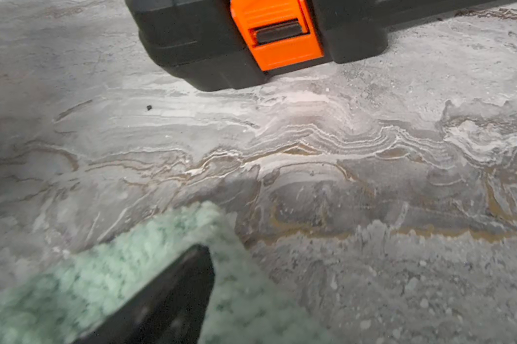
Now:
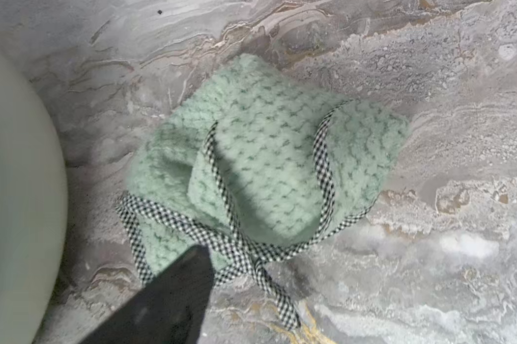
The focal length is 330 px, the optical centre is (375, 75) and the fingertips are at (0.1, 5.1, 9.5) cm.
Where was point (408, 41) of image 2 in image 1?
[463, 264]
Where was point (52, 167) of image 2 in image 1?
out of view
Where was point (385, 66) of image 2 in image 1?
[417, 296]
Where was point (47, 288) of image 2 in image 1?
out of view
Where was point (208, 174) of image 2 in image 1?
out of view
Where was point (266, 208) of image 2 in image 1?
out of view
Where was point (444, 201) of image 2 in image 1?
out of view
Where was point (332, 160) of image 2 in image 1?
out of view
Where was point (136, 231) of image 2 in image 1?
out of view
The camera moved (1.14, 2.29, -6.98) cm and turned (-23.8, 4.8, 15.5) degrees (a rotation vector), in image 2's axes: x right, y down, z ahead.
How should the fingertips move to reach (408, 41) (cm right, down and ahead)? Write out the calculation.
Same point in image 1: (463, 264)
Lens distortion: small, but non-square pixels can throw off triangulation
Estimated depth ≈ 22.5 cm
Right of the camera = (x - centre x) * depth / focal length = (408 - 375) * 22.5 / 330 = 2.2 cm
Down from the camera = (y - centre y) * depth / focal length = (41 - 75) * 22.5 / 330 = -2.3 cm
Offset = (right, down, depth) - fingertips = (2.2, -2.3, 22.5) - (0.1, 5.1, 9.5) = (2.1, -7.4, 13.0) cm
Between the fingers? no
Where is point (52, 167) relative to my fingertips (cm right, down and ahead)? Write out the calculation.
Same point in image 1: out of view, so can't triangulate
Estimated depth ≈ 20.2 cm
Right of the camera ≈ -19.8 cm
Down from the camera ≈ 5.3 cm
Offset = (right, down, depth) - fingertips = (-19.8, 5.3, 20.2) - (0.1, 5.1, 9.5) = (-19.9, 0.2, 10.7) cm
Between the fingers? no
